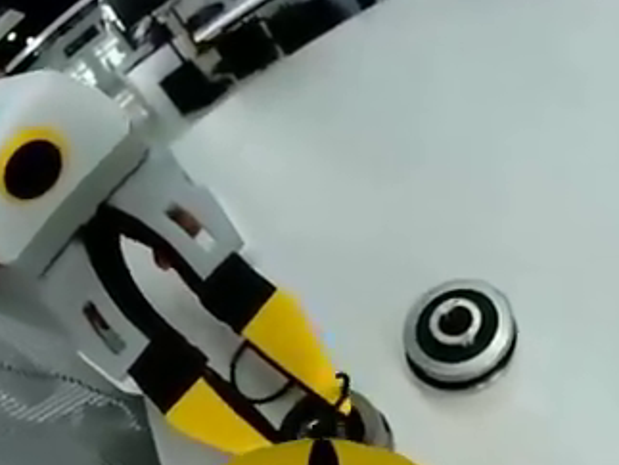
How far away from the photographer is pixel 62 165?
4.71 inches

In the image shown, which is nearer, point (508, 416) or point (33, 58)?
point (508, 416)

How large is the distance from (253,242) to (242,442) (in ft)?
0.536

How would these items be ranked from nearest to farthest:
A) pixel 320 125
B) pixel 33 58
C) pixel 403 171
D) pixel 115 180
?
pixel 115 180
pixel 403 171
pixel 320 125
pixel 33 58

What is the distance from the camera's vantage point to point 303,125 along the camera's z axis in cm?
36.7

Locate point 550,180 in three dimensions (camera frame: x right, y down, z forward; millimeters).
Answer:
(125, -28, 184)

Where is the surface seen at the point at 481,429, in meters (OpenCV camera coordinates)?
(0.061, 0.070, 0.122)

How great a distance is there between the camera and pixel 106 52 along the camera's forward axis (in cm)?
422.4

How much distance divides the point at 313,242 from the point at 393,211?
51mm

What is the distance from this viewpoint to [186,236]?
0.481 ft

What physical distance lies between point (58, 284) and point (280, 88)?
1.310 ft

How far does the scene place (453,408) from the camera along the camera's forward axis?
0.134 m

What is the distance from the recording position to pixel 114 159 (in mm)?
138

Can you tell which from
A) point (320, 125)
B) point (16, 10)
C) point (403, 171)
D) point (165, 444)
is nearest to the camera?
point (165, 444)

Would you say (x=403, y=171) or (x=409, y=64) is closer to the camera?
(x=403, y=171)

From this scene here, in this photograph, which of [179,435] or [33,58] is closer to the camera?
[179,435]

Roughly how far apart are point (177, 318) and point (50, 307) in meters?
0.121

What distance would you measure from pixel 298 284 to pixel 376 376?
3.06 inches

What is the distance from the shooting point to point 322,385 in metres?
0.129

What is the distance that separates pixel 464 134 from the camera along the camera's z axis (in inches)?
9.62

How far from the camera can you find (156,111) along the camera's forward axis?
3687 millimetres

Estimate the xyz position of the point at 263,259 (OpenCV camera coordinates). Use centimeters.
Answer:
(-2.9, 1.7, 25.2)

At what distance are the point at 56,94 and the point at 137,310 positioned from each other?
0.086m
